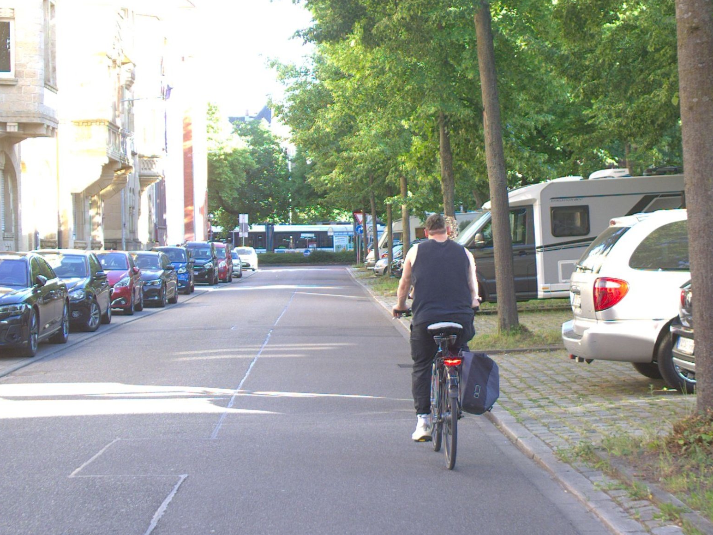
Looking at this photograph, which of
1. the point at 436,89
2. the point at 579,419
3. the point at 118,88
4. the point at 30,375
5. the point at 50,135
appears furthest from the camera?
the point at 118,88

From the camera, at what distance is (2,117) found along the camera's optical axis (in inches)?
1249

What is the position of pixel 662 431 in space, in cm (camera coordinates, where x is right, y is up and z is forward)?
(227, -120, 1174)

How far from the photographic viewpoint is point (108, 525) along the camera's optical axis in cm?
825

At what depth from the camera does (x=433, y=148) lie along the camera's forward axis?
37175mm

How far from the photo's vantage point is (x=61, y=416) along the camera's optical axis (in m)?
13.9

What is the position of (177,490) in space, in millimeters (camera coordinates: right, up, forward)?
(-1072, -1330, 9464)

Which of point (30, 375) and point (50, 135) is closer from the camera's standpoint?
point (30, 375)

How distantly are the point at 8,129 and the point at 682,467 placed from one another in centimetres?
2963

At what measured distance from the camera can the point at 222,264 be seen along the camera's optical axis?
208ft

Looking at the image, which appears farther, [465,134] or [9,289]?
[465,134]

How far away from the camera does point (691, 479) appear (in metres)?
9.11

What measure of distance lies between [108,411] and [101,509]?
539cm

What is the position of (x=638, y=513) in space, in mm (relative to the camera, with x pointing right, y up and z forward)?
(1542, -1334, 8661)

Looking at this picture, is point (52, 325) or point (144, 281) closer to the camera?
point (52, 325)

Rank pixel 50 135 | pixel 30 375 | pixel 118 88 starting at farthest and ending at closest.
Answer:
1. pixel 118 88
2. pixel 50 135
3. pixel 30 375

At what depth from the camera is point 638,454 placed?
10.2m

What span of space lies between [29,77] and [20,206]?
13.4ft

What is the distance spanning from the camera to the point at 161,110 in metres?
68.0

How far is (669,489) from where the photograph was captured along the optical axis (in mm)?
9035

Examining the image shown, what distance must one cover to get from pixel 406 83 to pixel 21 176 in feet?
37.2

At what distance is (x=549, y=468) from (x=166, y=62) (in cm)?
5890

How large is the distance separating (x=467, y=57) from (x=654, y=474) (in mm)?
24667
